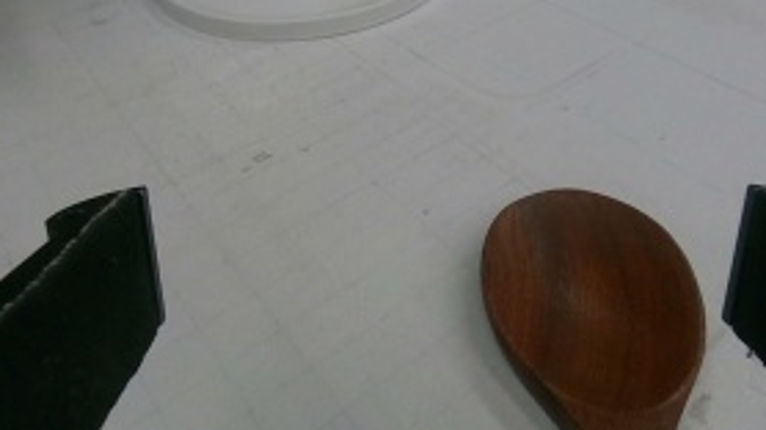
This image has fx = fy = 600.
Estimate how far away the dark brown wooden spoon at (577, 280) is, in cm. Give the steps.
True size ≈ 8.9 cm
Edge pixels: (523, 200), (676, 425)
Size in the image = √((676 − 523)² + (425 − 200)²) = 272 px
Distance = focal length × true size ÷ size in the image = 600 × 8.9 ÷ 272 = 19.6 cm
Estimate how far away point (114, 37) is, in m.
0.369
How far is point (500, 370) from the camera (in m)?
0.196
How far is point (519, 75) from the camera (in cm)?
31.4
